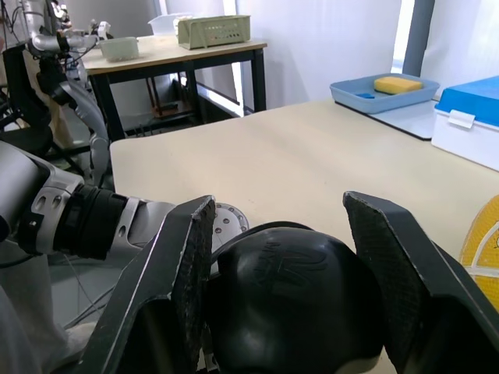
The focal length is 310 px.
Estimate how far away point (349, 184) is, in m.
0.456
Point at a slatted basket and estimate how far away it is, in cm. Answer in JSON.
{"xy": [214, 31], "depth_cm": 134.9}
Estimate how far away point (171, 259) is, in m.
0.064
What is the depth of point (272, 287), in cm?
7.1
